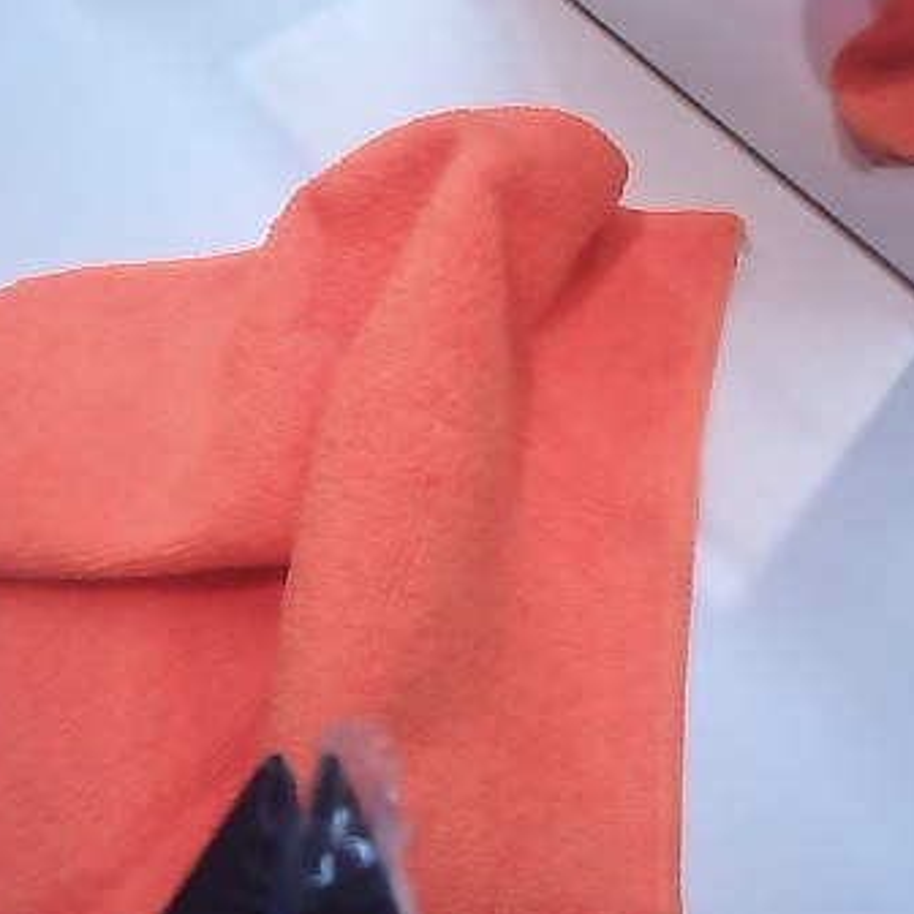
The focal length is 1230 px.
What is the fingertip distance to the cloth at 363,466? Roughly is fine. 0.16m
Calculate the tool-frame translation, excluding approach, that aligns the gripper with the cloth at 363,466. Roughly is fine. 0.01m to the left; 0.08m down
